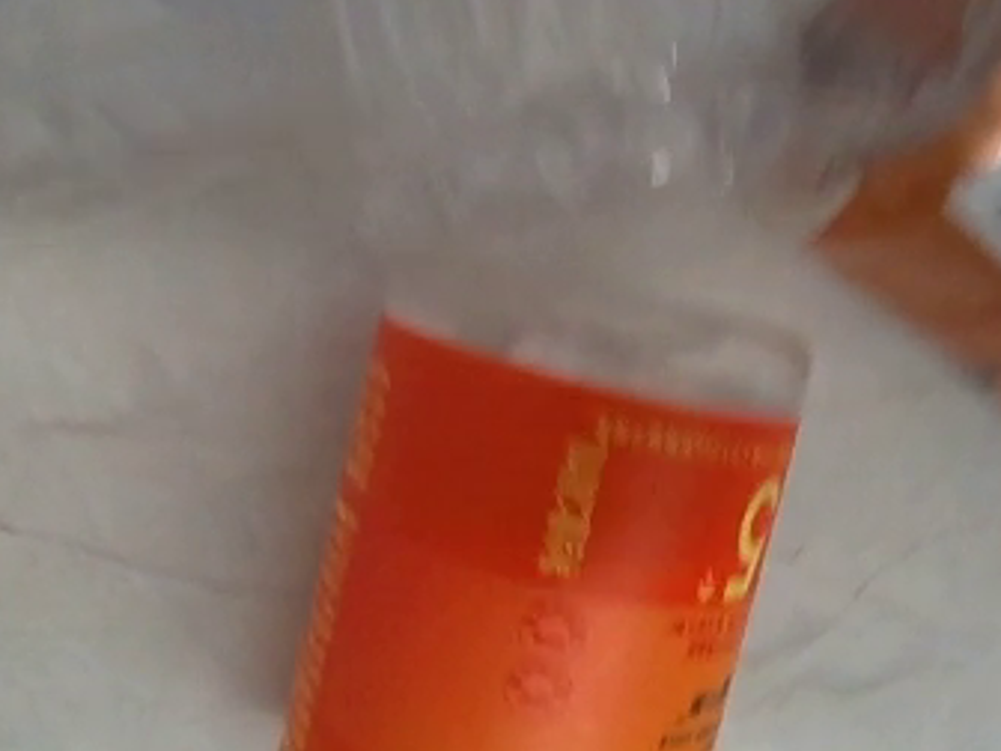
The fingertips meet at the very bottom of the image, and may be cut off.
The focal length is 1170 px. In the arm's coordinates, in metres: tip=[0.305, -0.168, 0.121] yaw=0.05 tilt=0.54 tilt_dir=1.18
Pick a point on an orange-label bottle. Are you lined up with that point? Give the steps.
Orange-label bottle: pixel (534, 725)
Going straight down, the gripper lands at: (312, 582)
Gap right in the image ≈ 0.022 m
Gap up in the image ≈ -0.013 m
Image right, in the arm's axes = (cos(yaw), sin(yaw)) = (cos(0.05), sin(0.05)) = (0.999, 0.050)
Image up, in the arm's axes = (-sin(yaw), cos(yaw)) = (-0.050, 0.999)
Move = gap right × image right + gap up × image up = 0.022 × (0.999, 0.050) + (-0.013) × (-0.050, 0.999) = (0.023, -0.012) m
New position = tip + move = (0.305, -0.168) + (0.023, -0.012) = (0.328, -0.180) m
Distance to move = √(0.023² + (-0.012)²) = 0.026 m
Lined up (within 0.02 m)? 0.026 ≥ 0.02, so no
